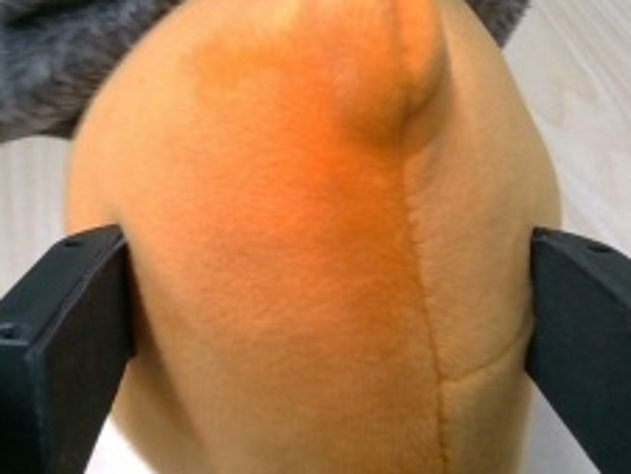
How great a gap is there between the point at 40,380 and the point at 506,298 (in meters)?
0.063

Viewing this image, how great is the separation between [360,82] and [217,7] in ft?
0.150

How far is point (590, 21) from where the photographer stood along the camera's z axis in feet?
0.963

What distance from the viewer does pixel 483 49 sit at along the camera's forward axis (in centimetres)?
9.1

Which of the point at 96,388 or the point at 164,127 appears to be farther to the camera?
the point at 164,127

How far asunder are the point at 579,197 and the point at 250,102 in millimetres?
186

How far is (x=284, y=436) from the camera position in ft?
0.285

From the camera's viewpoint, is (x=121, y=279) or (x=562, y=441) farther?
(x=562, y=441)

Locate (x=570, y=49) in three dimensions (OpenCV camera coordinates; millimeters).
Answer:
(115, -85, 282)

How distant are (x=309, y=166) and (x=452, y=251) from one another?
0.023 m

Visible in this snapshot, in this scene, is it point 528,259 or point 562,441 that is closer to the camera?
point 528,259

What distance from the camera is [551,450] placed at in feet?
0.606

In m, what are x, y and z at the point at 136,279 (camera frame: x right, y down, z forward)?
(-0.027, 0.006, 0.091)

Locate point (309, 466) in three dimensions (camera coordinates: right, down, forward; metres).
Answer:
(-0.001, 0.035, 0.093)

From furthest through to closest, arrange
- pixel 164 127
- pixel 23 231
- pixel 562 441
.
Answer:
pixel 23 231 → pixel 562 441 → pixel 164 127

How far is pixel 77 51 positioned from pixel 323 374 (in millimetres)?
89

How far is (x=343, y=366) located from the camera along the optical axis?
0.297ft

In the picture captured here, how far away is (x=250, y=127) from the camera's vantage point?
8.1cm

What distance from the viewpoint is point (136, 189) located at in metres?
0.089

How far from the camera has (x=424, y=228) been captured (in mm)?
82

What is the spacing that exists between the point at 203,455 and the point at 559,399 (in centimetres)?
5.3

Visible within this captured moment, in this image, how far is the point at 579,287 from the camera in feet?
0.282

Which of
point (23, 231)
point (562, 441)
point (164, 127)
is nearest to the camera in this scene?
point (164, 127)
